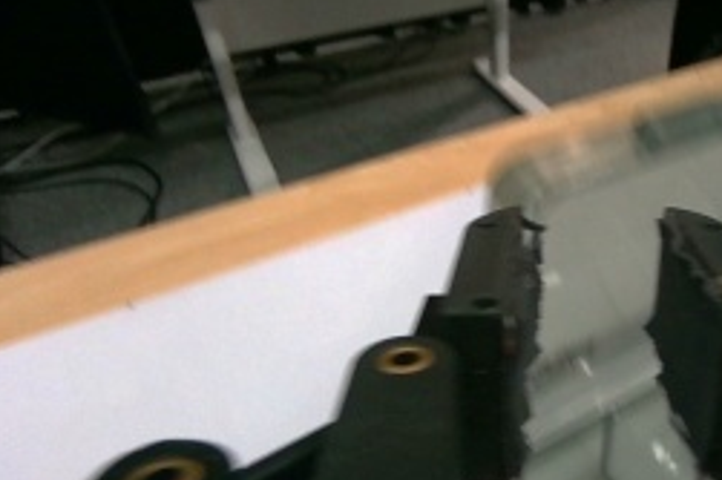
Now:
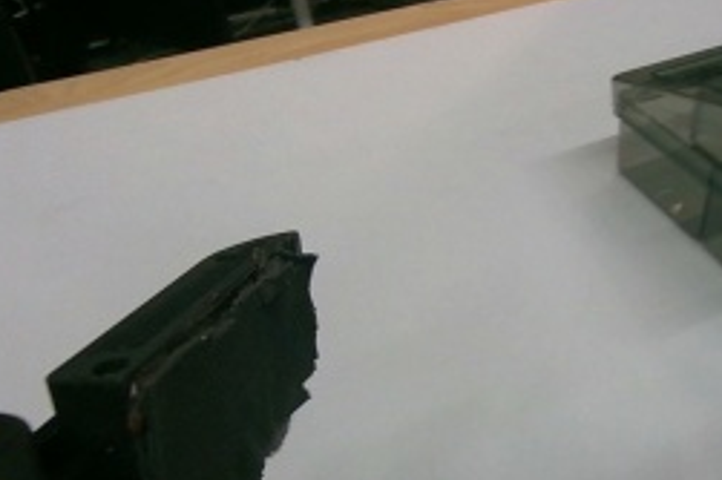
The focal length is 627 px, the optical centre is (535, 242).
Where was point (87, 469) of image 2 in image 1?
on the gripper
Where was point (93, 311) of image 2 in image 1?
out of view
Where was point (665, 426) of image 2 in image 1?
out of view
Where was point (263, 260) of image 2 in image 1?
on the gripper
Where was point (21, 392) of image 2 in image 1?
out of view
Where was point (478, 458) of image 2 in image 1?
out of view
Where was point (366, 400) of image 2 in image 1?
out of view
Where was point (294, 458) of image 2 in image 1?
out of view
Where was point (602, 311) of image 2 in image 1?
out of view
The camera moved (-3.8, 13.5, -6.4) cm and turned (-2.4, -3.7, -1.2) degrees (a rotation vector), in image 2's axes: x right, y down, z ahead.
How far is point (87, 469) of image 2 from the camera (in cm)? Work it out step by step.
Same point in image 1: it moves with the camera, so can't triangulate
Depth ~ 5.9 cm
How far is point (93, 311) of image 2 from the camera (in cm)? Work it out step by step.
Same point in image 1: out of view, so can't triangulate
Depth ~ 24.1 cm
